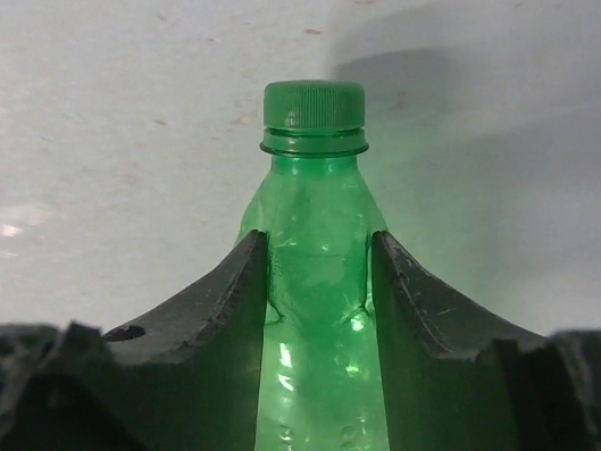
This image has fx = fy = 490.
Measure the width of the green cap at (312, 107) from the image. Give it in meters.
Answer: 0.020 m.
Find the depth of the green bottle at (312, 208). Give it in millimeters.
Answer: 136 mm.
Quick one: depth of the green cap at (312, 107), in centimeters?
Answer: 13.2 cm.
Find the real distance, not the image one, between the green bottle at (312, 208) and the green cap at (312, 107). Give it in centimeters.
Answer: 2.8 cm.
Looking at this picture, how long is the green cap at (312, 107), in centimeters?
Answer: 2.8 cm.
